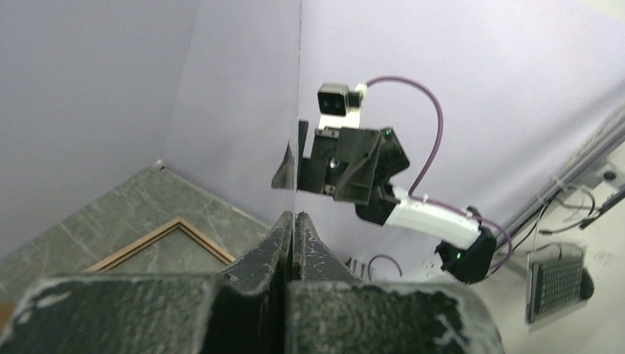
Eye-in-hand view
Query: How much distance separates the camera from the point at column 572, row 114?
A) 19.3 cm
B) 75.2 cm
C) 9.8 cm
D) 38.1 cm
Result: B) 75.2 cm
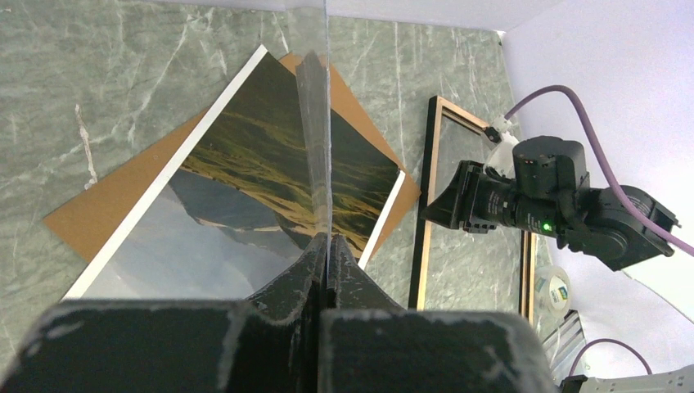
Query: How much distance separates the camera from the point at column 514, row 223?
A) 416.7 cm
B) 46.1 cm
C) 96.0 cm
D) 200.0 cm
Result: B) 46.1 cm
